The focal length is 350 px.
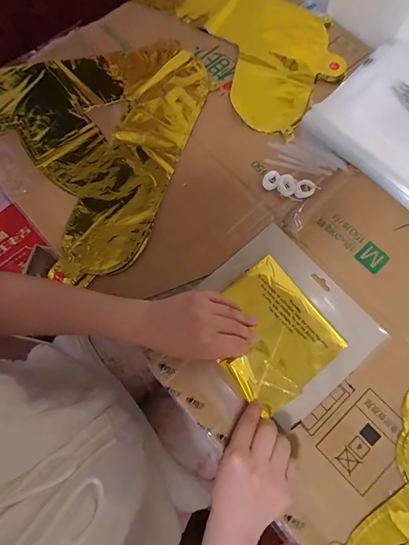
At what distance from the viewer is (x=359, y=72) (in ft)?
1.70

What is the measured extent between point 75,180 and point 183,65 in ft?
0.83

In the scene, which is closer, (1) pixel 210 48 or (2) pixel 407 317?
(2) pixel 407 317

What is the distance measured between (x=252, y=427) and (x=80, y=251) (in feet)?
0.99

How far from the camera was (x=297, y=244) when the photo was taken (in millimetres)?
444

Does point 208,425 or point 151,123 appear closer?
point 208,425

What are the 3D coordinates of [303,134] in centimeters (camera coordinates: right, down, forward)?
(14.4, -20.1, 50.5)

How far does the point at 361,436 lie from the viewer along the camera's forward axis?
38.3cm

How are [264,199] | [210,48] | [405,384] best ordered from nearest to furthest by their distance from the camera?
[405,384] → [264,199] → [210,48]

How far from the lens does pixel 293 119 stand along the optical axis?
0.51 meters

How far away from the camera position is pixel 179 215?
47.3cm

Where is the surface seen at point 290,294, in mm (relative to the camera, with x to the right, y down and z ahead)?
(105, 27, 424)

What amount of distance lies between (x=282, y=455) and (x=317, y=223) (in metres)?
0.28

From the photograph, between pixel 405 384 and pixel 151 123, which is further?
pixel 151 123

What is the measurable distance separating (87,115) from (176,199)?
20.6 centimetres

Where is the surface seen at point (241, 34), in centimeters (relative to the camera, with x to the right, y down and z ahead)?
(6.0, -38.4, 56.2)

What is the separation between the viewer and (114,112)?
53.0 centimetres

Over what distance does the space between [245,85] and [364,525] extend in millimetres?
581

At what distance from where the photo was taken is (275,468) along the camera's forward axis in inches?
12.78

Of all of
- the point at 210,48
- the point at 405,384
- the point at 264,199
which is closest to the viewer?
the point at 405,384

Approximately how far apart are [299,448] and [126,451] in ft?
0.65

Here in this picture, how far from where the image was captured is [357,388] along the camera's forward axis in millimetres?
396

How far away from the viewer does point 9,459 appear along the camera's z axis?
25.2 centimetres
